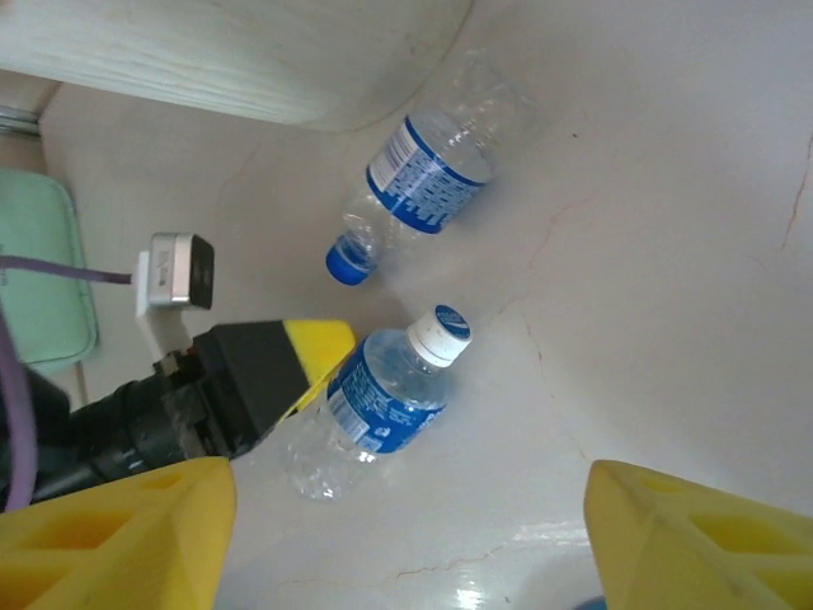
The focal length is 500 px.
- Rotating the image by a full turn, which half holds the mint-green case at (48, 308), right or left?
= left
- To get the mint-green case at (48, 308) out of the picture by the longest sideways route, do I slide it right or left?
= right
